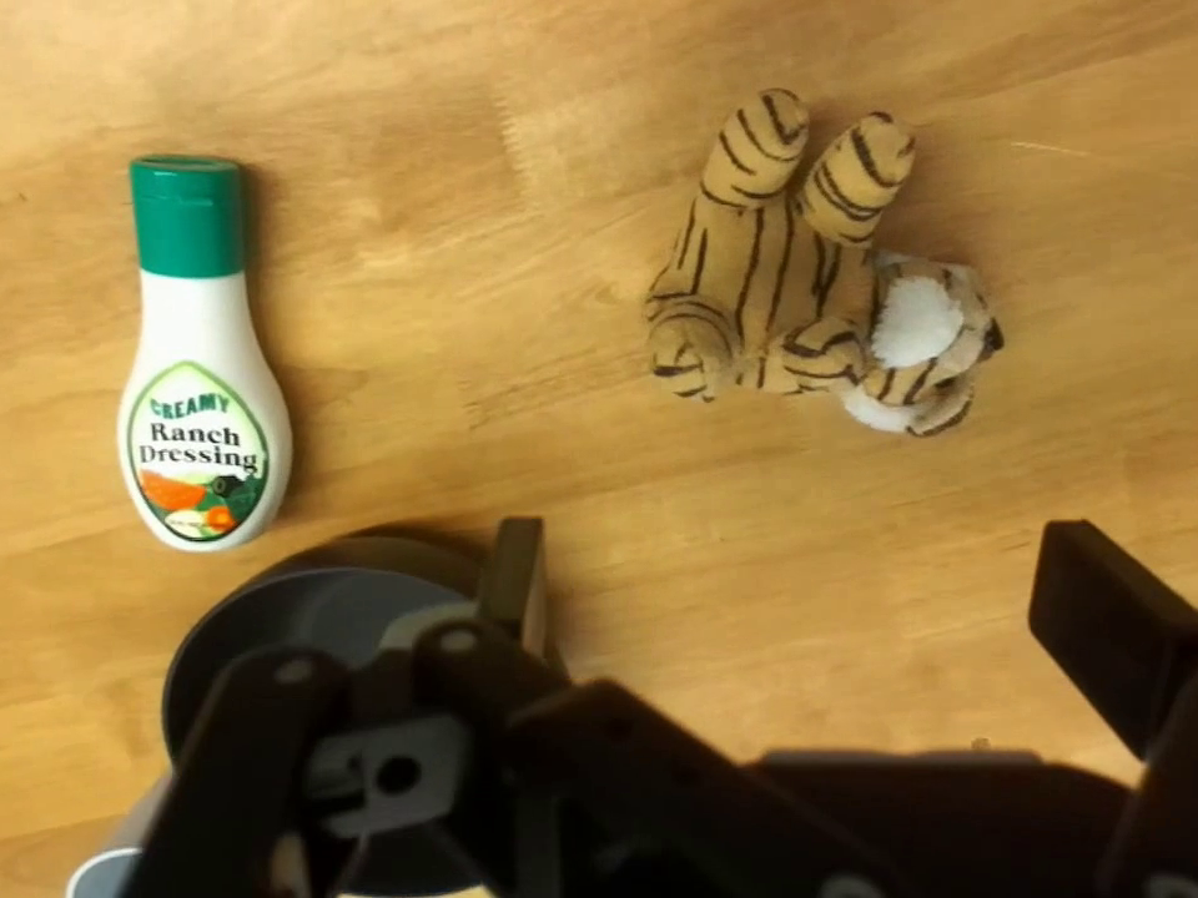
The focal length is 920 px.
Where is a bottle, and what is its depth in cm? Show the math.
Pixel: (196, 356)
Edges: (205, 160), (205, 553)
Apparent size = 553 - 160 = 393 px
Real size: about 15.0 cm
Distance from the camera = focal length * real size / apparent size = 920 * 15.0 / 393 = 35.1 cm
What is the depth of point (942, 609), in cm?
42.0
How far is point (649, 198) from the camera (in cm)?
34.7
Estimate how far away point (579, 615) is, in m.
0.426
